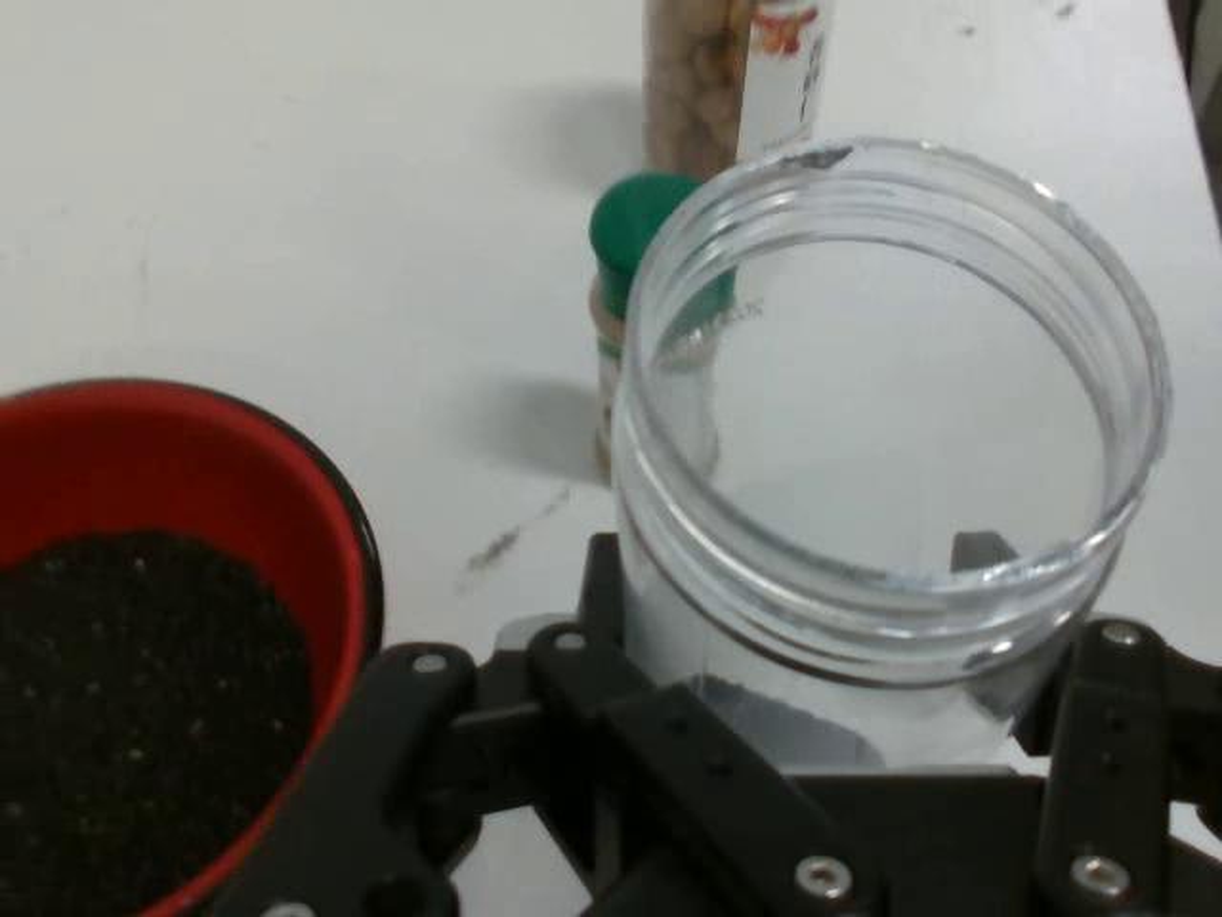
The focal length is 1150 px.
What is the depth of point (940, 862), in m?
0.105
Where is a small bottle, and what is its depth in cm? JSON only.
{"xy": [634, 209], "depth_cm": 28.9}
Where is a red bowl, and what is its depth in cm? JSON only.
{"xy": [107, 453], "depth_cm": 32.2}
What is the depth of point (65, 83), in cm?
48.4
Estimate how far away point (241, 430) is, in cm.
30.7
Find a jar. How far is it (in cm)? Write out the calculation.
Pixel: (732, 65)
Endpoints: (646, 89), (818, 89)
Apparent size = 818 − 646 = 172 px
True size ≈ 5.9 cm
Depth = focal length × true size / apparent size = 1150 × 5.9 / 172 = 39.4 cm
